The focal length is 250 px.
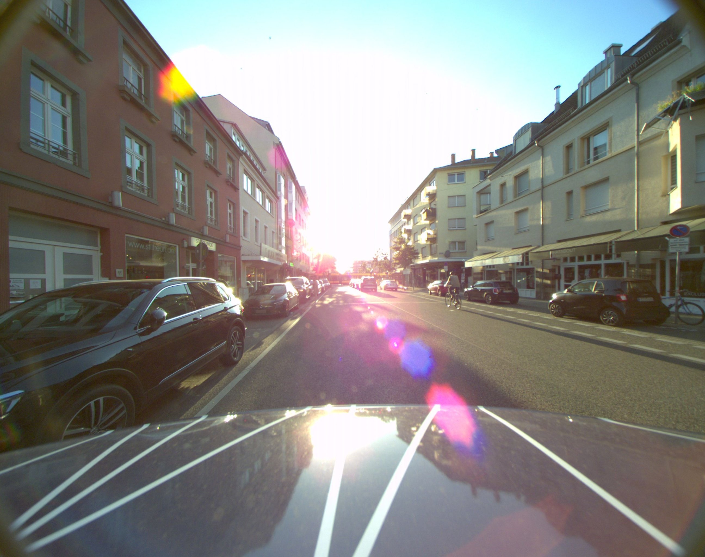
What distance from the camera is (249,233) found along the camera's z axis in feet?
59.2

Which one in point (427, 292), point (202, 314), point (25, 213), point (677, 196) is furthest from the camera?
point (427, 292)

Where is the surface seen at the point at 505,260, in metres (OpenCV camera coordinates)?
(11.07, -1.54, 18.10)

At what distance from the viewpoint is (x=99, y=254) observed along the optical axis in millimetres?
7006

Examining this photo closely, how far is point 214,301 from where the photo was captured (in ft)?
14.4

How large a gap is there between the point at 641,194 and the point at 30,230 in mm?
20880

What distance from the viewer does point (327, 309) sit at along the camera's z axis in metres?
13.3

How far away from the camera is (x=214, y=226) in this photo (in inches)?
524

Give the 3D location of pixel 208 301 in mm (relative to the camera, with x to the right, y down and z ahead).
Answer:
(-2511, 353, 4287)

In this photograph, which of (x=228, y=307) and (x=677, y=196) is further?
(x=677, y=196)

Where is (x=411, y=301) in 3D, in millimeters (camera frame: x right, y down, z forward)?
(3958, 1368, 17101)

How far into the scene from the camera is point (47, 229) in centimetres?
587

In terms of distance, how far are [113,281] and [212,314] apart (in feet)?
18.3

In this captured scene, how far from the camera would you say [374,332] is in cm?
756

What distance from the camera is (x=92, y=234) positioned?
22.7 feet

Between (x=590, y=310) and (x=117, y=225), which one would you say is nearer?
(x=117, y=225)

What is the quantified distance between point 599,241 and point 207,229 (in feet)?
65.6

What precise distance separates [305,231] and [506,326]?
1652 inches

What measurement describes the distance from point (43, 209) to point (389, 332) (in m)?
8.83

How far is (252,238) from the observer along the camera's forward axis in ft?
61.2

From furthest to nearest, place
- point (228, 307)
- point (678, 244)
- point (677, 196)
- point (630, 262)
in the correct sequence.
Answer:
point (630, 262), point (677, 196), point (678, 244), point (228, 307)

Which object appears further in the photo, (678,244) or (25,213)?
(678,244)

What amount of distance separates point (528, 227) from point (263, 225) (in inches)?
815
